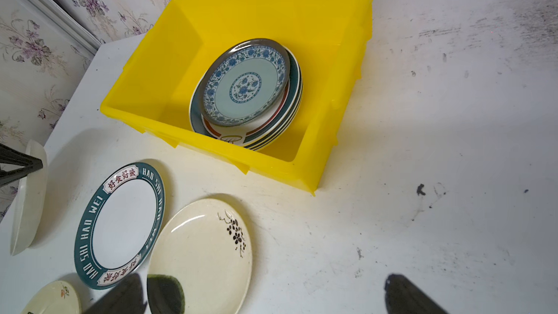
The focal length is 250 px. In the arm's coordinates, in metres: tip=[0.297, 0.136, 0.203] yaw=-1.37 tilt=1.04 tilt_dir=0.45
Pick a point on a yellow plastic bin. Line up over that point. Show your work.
Yellow plastic bin: pixel (315, 15)
Spot straight below the gripper: (337, 293)
Error right in the image ≈ 0.028 m (measured in the arm's xy plane; from this camera angle, the point appears left of the landing spot)
Error up in the image ≈ 0.320 m
Image right, in the arm's axes = (cos(yaw), sin(yaw)) = (cos(-1.37), sin(-1.37)) = (0.199, -0.980)
Image up, in the arm's axes = (-sin(yaw), cos(yaw)) = (0.980, 0.199)
Move = error right * image right + error up * image up = 0.028 * (0.199, -0.980) + 0.320 * (0.980, 0.199) = (0.319, 0.036) m
New position = tip + move = (0.297, 0.136) + (0.319, 0.036) = (0.616, 0.172) m
Length of the move = sqrt(0.319^2 + 0.036^2) = 0.321 m
Lined up before the move (within 0.02 m)? 0.321 >= 0.02, so no
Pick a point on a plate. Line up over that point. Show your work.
Plate: pixel (201, 256)
Spot straight below the gripper: (337, 293)
Error right in the image ≈ -0.166 m
Error up in the image ≈ 0.042 m
Image right, in the arm's axes = (cos(yaw), sin(yaw)) = (cos(-1.37), sin(-1.37)) = (0.199, -0.980)
Image up, in the arm's axes = (-sin(yaw), cos(yaw)) = (0.980, 0.199)
Move = error right * image right + error up * image up = -0.166 * (0.199, -0.980) + 0.042 * (0.980, 0.199) = (0.008, 0.171) m
New position = tip + move = (0.297, 0.136) + (0.008, 0.171) = (0.305, 0.307) m
Length of the move = sqrt(0.008^2 + 0.171^2) = 0.171 m
Lined up before the move (within 0.02 m)? 0.171 >= 0.02, so no
